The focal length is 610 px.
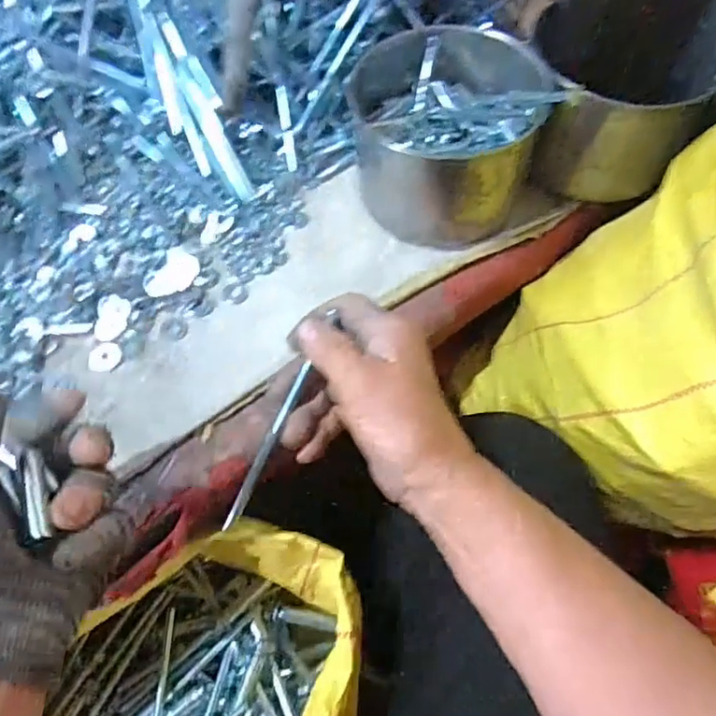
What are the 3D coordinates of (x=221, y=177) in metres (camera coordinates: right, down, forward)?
(-0.108, -0.143, 0.479)

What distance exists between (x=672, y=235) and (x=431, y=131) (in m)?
0.183

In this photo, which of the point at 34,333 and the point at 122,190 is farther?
the point at 122,190

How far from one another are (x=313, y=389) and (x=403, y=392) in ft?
0.239

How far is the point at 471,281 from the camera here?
45.1 centimetres

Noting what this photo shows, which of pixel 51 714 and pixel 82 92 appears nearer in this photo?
pixel 51 714

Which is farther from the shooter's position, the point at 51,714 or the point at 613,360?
the point at 51,714

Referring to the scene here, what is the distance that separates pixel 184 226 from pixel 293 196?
89 millimetres

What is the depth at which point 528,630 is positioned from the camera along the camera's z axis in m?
0.306

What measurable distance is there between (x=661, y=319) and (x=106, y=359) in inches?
14.12

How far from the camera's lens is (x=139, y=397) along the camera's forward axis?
0.408 m

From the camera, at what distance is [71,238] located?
452 millimetres

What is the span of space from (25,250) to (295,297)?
20.2 cm

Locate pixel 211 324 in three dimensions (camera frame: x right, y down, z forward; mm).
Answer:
(-106, -24, 437)

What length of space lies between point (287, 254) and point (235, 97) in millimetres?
115

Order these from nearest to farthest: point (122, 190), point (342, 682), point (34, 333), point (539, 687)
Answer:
point (539, 687) < point (342, 682) < point (34, 333) < point (122, 190)

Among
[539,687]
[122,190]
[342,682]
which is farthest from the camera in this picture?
[122,190]

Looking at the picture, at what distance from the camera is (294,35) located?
477mm

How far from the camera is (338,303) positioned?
35.6cm

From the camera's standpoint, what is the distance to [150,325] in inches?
17.08

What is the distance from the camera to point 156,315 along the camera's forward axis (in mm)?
436

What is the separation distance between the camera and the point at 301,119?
19.14 inches

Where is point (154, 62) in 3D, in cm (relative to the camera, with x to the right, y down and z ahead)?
(-16.1, -23.4, 48.0)
